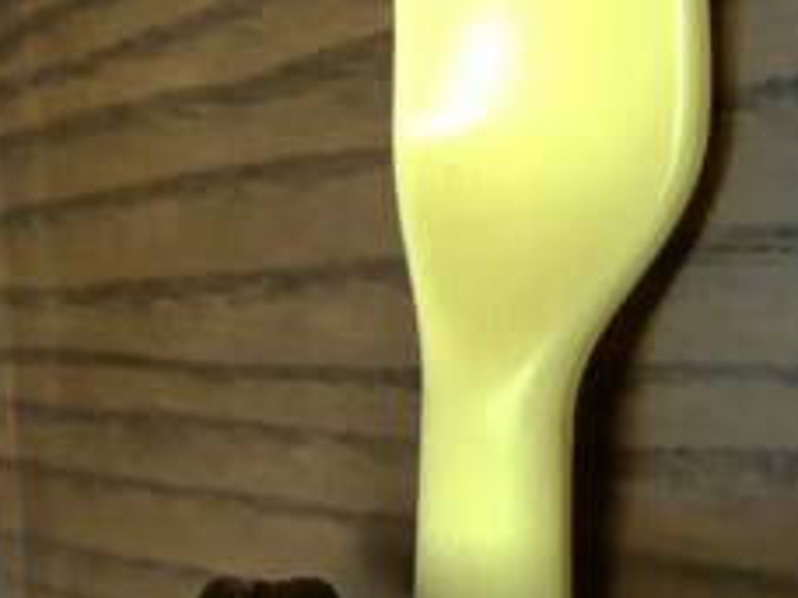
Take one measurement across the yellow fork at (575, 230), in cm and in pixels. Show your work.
Real size ≈ 2.1 cm
Edges: (404, 236), (670, 227)
Size in pixels = √((670 - 404)² + (236 - 227)²) = 266 px
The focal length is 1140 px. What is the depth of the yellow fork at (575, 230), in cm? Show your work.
Depth = focal length × real size / size in pixels = 1140 × 2.1 / 266 = 9.0 cm
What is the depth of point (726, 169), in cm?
8.2
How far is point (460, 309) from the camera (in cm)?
9.0
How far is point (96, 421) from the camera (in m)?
0.131
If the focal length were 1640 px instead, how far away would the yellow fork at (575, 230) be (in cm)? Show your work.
Depth = focal length × real size / size in pixels = 1640 × 2.1 / 266 = 12.9 cm
